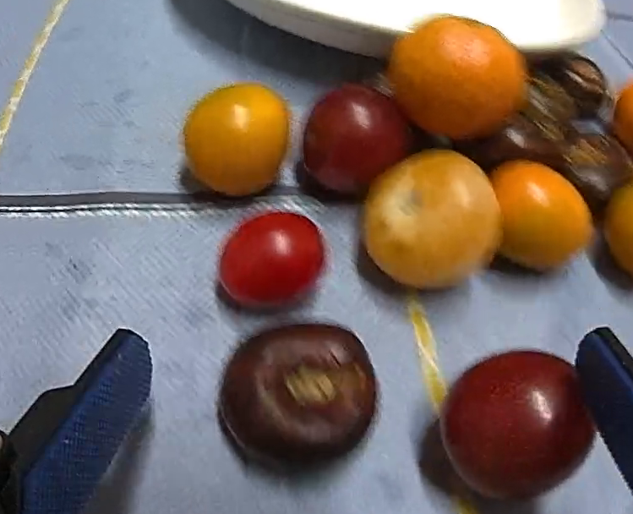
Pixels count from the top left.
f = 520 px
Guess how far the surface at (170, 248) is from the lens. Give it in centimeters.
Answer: That's 16.4 cm.
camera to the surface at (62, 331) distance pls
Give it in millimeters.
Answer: I'd say 142 mm.
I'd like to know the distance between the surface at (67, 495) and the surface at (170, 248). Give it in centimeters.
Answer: Looks like 9.9 cm.
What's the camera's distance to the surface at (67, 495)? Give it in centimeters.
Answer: The camera is 7.5 cm from the surface at (67, 495).
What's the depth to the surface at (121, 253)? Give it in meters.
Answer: It's about 0.161 m away.
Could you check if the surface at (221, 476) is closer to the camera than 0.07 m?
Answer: No
